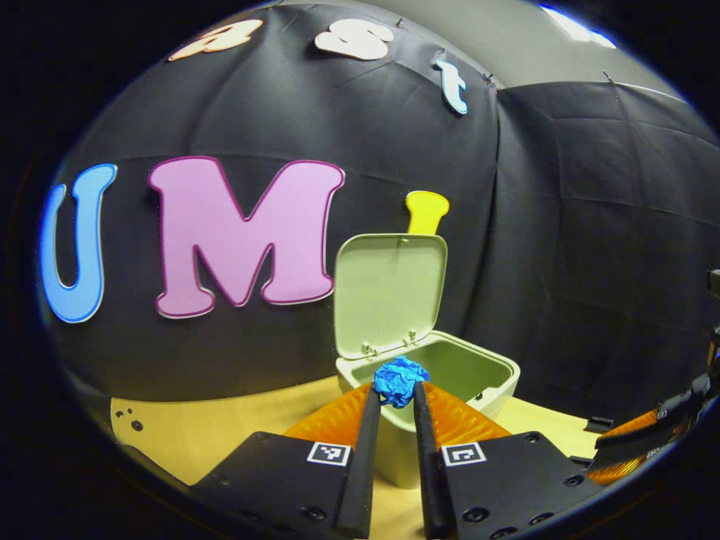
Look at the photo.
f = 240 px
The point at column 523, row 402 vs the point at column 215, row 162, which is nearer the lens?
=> The point at column 215, row 162
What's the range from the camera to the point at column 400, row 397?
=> Approximately 127 mm
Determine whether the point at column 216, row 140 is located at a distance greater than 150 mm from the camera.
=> Yes
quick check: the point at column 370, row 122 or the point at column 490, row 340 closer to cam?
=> The point at column 370, row 122
